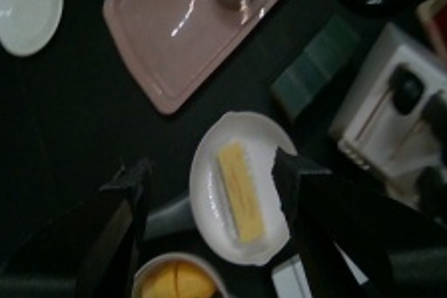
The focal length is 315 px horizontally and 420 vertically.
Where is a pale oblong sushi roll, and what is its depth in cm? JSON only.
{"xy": [244, 198], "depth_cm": 32.1}
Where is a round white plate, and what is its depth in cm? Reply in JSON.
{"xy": [28, 8], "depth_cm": 44.2}
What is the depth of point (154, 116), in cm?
38.5
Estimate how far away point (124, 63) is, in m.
0.401
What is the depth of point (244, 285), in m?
0.337
